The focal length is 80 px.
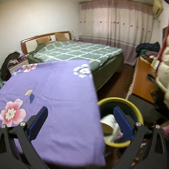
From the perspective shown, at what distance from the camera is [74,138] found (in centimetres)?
18.0

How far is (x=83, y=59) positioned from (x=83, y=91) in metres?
0.837

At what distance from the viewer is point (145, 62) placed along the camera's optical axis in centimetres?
125.6

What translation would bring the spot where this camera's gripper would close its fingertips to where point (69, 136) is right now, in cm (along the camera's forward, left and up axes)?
(5.6, 3.4, -10.6)

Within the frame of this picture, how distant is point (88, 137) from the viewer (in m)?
0.182

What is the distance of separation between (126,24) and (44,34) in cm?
275.8

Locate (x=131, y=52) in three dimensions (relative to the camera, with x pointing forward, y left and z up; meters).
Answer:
(2.243, -1.628, 1.094)

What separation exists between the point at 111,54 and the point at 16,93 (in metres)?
1.485

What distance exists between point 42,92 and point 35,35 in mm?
2490

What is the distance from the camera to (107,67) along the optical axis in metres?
1.172

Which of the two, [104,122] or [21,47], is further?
[21,47]

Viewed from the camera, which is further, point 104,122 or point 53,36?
point 53,36

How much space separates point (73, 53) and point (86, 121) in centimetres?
139.5

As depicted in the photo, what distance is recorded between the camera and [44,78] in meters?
0.413

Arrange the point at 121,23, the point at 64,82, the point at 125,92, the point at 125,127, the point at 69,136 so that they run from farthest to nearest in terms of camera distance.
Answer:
the point at 121,23 → the point at 125,92 → the point at 64,82 → the point at 69,136 → the point at 125,127

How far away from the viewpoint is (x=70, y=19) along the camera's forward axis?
2.424 m

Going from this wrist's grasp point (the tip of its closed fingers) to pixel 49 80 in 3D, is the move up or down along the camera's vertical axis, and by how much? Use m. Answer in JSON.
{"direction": "up", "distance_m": 0.060}

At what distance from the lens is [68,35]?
8.880ft

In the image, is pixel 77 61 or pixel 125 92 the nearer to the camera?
pixel 77 61

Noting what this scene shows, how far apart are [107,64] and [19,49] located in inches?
92.72

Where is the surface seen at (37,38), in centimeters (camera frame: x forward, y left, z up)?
(182.1, 142.8, 143.0)

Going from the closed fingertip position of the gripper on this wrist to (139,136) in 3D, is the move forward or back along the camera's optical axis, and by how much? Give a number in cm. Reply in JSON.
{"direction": "back", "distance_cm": 8.3}

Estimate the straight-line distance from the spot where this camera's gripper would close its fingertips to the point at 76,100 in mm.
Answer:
169

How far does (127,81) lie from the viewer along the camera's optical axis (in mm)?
1752

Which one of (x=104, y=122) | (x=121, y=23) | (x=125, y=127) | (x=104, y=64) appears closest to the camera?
(x=125, y=127)

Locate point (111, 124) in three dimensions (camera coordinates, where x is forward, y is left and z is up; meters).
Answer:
(0.310, -0.123, -0.177)

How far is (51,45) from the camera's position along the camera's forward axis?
6.358ft
